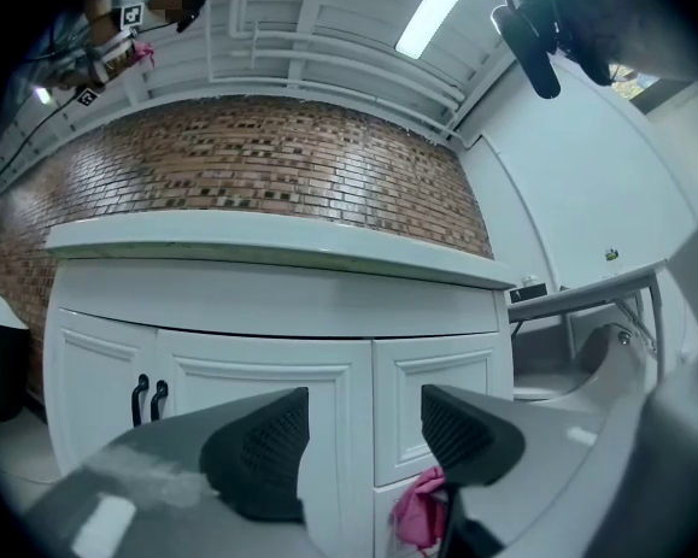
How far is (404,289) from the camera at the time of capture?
27.7cm

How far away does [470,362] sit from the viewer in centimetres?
26.4

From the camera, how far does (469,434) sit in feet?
0.144

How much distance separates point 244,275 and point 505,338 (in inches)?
19.80

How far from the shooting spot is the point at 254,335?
20.4 centimetres

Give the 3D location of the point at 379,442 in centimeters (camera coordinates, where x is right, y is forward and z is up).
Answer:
(3.8, 18.8, -22.0)

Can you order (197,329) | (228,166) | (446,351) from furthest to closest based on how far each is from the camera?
(228,166) → (446,351) → (197,329)

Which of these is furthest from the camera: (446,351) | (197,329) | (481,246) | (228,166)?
(481,246)

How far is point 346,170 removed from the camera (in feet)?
3.139

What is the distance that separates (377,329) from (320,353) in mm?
86

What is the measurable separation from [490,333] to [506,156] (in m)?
1.688

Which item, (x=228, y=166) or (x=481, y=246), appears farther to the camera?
(x=481, y=246)

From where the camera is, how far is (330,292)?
0.246 meters

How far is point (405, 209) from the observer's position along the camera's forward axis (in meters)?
0.989

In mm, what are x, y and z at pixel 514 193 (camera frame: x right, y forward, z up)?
(1230, 1007, 676)

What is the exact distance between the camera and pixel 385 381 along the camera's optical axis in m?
0.220

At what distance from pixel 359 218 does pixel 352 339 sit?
0.742 m

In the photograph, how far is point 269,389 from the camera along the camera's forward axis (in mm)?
187

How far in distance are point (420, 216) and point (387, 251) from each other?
0.914 metres

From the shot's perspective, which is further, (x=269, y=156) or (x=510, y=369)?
(x=269, y=156)

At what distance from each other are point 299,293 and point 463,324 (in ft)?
0.933

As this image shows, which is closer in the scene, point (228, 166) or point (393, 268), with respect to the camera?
point (393, 268)

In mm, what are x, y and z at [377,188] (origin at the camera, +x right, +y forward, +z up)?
(160, 977, 519)
